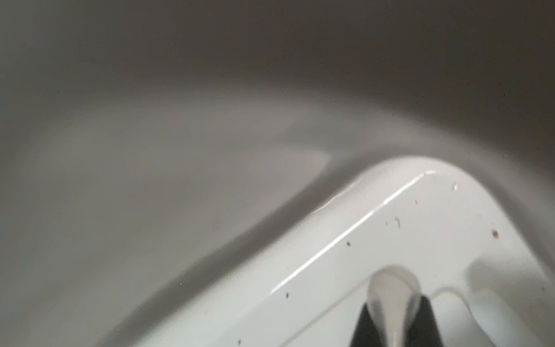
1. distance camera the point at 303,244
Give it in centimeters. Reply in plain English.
From the lens, the point at 303,244 is about 19.6 cm away.
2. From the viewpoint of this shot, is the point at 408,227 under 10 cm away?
Nope.
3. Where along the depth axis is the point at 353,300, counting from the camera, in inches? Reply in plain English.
The point at 353,300 appears at a camera distance of 7.5 in.
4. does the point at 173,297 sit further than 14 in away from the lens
Nope.
